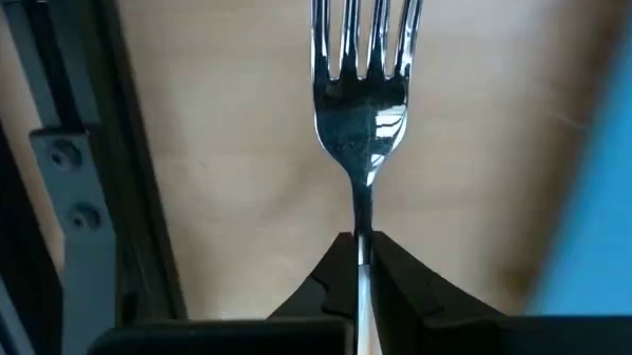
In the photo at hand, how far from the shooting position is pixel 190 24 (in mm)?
115

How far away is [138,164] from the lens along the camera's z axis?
0.129 meters

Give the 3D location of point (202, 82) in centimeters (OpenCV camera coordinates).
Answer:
(-4.0, -3.3, 12.1)

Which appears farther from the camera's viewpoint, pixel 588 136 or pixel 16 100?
pixel 16 100

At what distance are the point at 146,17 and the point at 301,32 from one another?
53 mm

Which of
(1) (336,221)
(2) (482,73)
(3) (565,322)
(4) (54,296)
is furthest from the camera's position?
(4) (54,296)

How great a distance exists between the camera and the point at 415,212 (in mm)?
124

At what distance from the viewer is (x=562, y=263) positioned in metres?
0.121

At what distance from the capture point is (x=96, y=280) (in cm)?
12.6

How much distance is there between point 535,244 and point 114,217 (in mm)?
152

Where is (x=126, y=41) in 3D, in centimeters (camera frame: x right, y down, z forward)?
(-6.6, -4.7, 12.0)

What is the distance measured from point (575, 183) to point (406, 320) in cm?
8.9

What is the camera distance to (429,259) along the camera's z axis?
0.423 ft

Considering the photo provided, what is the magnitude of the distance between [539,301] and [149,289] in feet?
0.502

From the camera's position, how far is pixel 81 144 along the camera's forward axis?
0.381 ft

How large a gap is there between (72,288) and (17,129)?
65 mm

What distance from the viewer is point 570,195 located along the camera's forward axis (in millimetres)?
113

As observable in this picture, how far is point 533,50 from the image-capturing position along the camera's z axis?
10.2 centimetres

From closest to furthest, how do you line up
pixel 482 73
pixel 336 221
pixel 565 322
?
pixel 565 322 → pixel 482 73 → pixel 336 221

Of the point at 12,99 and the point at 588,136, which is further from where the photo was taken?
the point at 12,99

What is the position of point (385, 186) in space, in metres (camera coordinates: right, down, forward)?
(0.025, 0.003, 0.123)

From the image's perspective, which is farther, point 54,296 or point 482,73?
point 54,296

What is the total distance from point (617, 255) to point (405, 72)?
0.335ft
